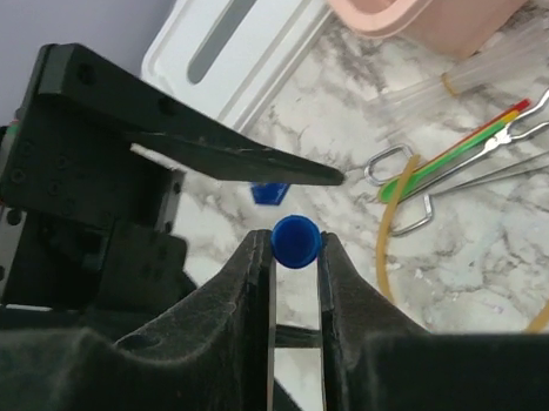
The blue plastic cap near (296, 241) sits 13 cm from the camera.
